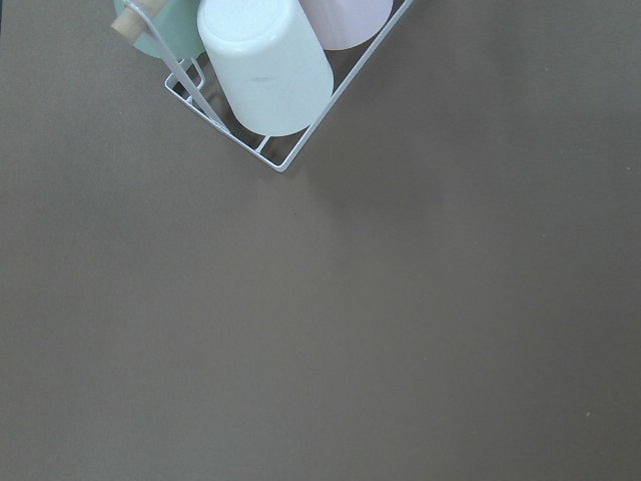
the spot at (382, 289) z-depth = 0.391 m
true distance the spot at (240, 197) to the spot at (264, 139) = 0.055 m
Euclidean distance the spot at (382, 289) to the spot at (170, 407) = 0.203 m
depth at the spot at (592, 16) = 0.404 m
the spot at (606, 222) z distance from camera = 0.384 m
depth reading for the spot at (170, 407) = 0.392 m
the spot at (240, 197) depth = 0.408 m
